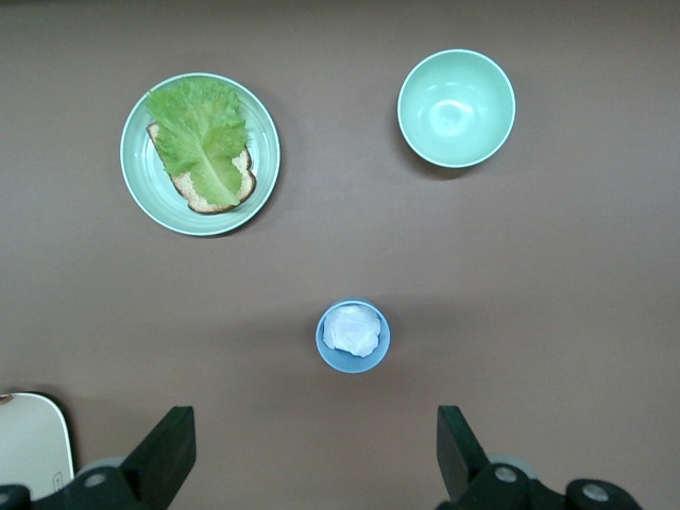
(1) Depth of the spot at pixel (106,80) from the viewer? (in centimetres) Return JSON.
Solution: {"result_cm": 52.7}
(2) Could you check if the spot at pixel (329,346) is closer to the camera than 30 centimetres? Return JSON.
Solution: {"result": false}
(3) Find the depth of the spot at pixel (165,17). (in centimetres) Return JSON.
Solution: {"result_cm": 52.1}
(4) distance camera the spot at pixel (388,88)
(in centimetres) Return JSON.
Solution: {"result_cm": 52.1}
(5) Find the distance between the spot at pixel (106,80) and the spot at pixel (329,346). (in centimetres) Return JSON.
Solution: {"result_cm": 44.5}
